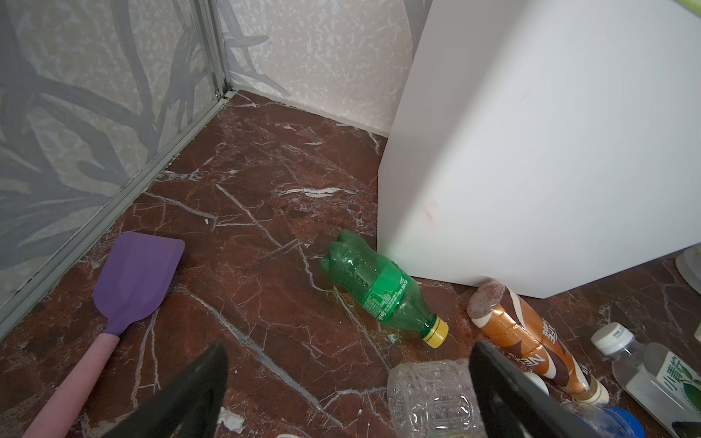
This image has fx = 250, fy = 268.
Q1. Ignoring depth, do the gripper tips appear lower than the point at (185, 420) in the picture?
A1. No.

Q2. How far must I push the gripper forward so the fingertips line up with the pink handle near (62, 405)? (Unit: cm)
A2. 5.5 cm.

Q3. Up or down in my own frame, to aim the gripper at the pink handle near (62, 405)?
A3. Down.

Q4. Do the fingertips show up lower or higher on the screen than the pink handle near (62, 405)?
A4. Higher.

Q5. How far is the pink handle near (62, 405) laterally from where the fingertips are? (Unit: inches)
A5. 9.1 in left.

